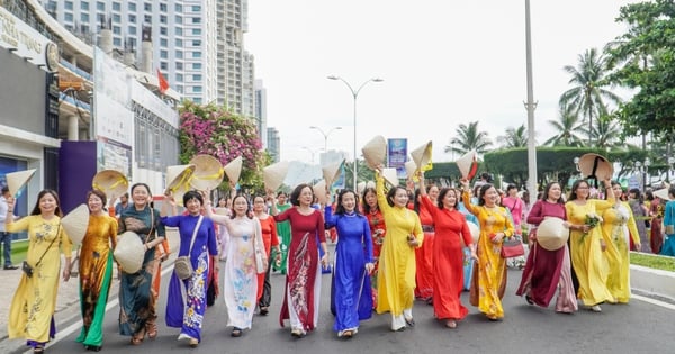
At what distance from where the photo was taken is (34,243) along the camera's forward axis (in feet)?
19.5

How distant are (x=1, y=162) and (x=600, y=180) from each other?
1371 centimetres

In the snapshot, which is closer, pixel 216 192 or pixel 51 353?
pixel 51 353

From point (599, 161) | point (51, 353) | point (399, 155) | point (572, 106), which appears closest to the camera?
point (51, 353)

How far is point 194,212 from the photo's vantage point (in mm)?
6516

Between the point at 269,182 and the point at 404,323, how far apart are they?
2.30m

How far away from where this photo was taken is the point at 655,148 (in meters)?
62.8

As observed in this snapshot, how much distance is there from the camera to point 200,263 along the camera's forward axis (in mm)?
6449

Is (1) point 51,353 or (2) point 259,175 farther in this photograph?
(2) point 259,175

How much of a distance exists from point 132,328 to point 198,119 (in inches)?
1049

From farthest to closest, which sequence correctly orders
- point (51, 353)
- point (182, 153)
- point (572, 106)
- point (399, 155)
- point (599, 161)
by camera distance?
point (572, 106)
point (399, 155)
point (182, 153)
point (599, 161)
point (51, 353)

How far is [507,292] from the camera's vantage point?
892 centimetres

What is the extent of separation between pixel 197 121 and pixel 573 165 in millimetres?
27753

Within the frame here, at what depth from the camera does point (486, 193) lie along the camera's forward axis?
749 cm

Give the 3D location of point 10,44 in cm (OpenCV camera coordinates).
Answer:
(-778, -316, 1486)

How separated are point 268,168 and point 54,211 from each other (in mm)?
2403

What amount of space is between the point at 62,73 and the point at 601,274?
94.3 ft

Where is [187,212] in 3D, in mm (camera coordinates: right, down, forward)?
(-1575, 378, 6551)

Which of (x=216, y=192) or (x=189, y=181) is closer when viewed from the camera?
(x=189, y=181)

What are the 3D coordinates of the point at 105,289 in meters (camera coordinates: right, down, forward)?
(-2.29, 1.11, 6.15)

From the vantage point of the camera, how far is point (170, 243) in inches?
698

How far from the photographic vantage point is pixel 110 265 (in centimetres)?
627

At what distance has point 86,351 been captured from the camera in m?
5.93
